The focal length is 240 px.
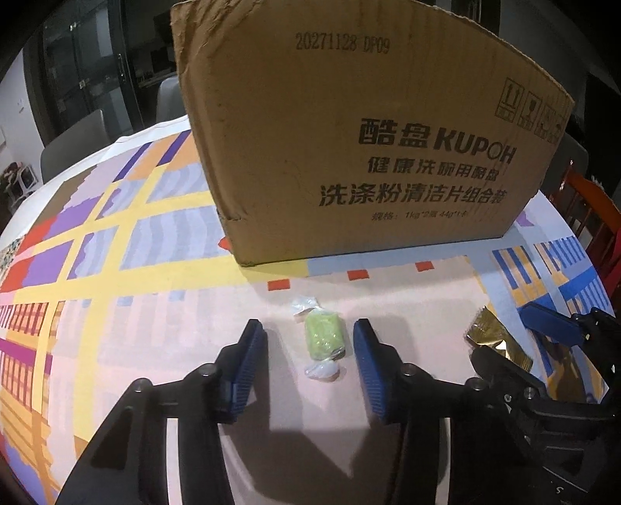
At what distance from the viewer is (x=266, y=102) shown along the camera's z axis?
70mm

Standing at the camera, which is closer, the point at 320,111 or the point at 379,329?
the point at 320,111

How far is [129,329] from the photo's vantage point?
123 mm

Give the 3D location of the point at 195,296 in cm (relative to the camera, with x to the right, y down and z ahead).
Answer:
(-7.2, 2.1, 13.9)

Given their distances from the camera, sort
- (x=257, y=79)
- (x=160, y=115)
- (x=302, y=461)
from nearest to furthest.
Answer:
(x=257, y=79) < (x=302, y=461) < (x=160, y=115)

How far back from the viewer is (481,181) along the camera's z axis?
10.9 cm

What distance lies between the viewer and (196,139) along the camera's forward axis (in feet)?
0.258

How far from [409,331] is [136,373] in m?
0.165

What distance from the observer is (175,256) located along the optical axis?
0.160 meters

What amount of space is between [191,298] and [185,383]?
0.081 meters

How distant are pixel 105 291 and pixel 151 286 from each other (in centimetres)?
5.1

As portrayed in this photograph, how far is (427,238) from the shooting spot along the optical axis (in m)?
0.152

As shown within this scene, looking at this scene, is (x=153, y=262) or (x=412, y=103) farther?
(x=153, y=262)

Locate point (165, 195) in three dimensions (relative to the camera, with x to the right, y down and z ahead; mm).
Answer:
(-148, -72, 211)

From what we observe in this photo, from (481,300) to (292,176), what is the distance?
14.7 cm

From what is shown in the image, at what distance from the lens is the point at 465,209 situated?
12.9 centimetres

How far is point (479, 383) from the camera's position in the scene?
0.200ft
